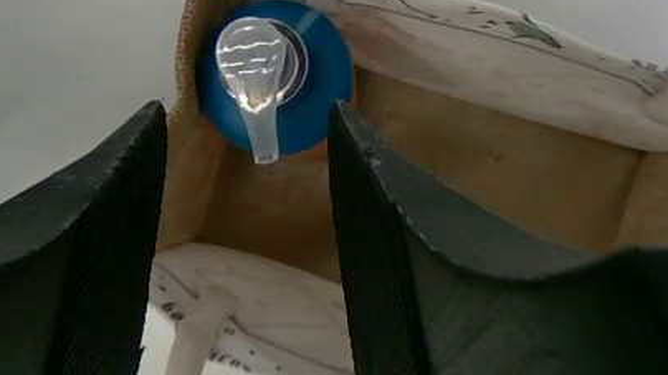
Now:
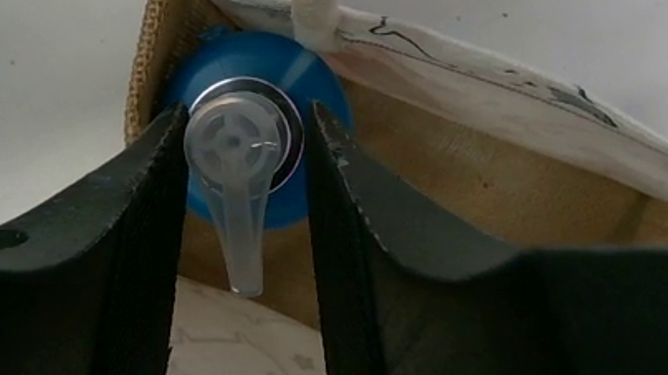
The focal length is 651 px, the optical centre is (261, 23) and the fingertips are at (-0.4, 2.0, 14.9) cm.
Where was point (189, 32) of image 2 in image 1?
[224, 9]
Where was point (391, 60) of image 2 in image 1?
[388, 25]
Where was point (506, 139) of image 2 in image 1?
[507, 110]
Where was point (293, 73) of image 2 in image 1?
[304, 23]
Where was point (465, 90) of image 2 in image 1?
[451, 45]
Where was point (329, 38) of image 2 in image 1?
out of view
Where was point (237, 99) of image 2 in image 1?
[255, 27]
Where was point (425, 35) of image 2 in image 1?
out of view
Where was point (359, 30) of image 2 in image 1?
out of view
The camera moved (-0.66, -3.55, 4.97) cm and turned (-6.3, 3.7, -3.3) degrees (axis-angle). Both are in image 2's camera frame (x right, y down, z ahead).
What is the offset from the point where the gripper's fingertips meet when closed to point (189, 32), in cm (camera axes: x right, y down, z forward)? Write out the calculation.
Same point in image 1: (224, 9)
Lens distortion: small
Without the rotation = (224, 9) rotated by (6.3, -3.7, 3.3) degrees = (184, -67)
Disparity in y = -67 − 32 = -99 px
Pixels from centre = -67 − 23 = -90 px
Depth = (focal length × move down − pixels from centre × move ahead) ÷ disparity = (651 × (-3.55) − (-90) × 4.97) ÷ (-99) = (-2311.05 − (-447.3)) ÷ (-99) = -1863.75 ÷ (-99) = 18.8 cm
Right of the camera = (x − centre x) × depth ÷ focal length = (189 − 261) × 18.8 ÷ 651 = -2.1 cm
Down from the camera = (y − centre y) × depth ÷ focal length = (32 − 23) × 18.8 ÷ 651 = 0.3 cm
From the fingertips = (right, down, depth) − fingertips = (-2.1, 0.3, 18.8) − (-0.4, 2.0, 14.9) = (-1.7, -1.7, 3.9) cm
Between the fingers? no
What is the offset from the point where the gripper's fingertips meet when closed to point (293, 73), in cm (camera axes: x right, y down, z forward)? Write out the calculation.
Same point in image 1: (304, 23)
Lens distortion: small
Without the rotation = (304, 23) rotated by (6.3, -3.7, 3.3) degrees = (264, -47)
Disparity in y = -47 − 73 = -120 px
Pixels from centre = -47 − 23 = -70 px
Depth = (focal length × move down − pixels from centre × move ahead) ÷ disparity = (651 × (-3.55) − (-70) × 4.97) ÷ (-120) = (-2311.05 − (-347.9)) ÷ (-120) = -1963.15 ÷ (-120) = 16.4 cm
Right of the camera = (x − centre x) × depth ÷ focal length = (293 − 261) × 16.4 ÷ 651 = 0.8 cm
Down from the camera = (y − centre y) × depth ÷ focal length = (73 − 23) × 16.4 ÷ 651 = 1.3 cm
From the fingertips = (right, down, depth) − fingertips = (0.8, 1.3, 16.4) − (-0.4, 2.0, 14.9) = (1.2, -0.7, 1.5) cm
Between the fingers? maybe
